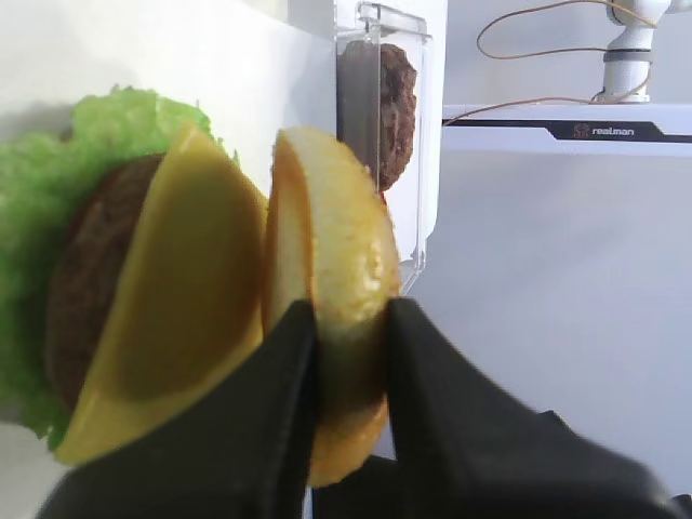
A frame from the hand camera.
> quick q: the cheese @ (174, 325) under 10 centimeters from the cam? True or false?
False
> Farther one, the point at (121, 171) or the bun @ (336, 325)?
point at (121, 171)
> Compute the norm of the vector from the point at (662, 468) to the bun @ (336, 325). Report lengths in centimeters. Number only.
203.9
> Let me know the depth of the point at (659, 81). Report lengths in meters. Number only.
1.363
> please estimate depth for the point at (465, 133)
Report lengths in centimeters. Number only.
119.7
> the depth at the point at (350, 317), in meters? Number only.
0.108
